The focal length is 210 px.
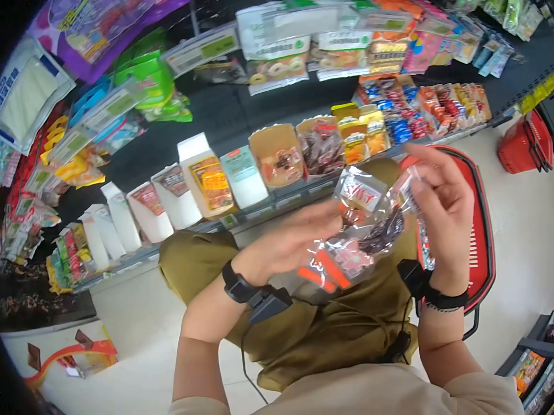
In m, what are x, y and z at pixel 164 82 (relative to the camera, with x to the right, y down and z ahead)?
(-0.184, -0.194, 0.261)

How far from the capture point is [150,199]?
1.838 ft

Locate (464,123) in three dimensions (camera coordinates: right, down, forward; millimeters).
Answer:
(768, -359, 575)

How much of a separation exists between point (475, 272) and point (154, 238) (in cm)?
101.3

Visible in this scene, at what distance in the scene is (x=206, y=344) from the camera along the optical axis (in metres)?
0.270

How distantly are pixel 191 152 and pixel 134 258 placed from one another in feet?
1.365

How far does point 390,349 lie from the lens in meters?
0.298

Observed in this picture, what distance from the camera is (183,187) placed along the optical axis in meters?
0.616

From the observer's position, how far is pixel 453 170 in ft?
0.488

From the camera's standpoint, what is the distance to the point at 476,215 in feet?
1.389

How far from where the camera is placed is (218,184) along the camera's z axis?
0.597m

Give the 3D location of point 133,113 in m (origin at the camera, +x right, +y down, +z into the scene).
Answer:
(-0.307, -0.192, 0.340)

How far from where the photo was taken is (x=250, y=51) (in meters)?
0.281

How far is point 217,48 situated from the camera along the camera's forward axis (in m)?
0.190

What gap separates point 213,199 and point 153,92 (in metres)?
0.395
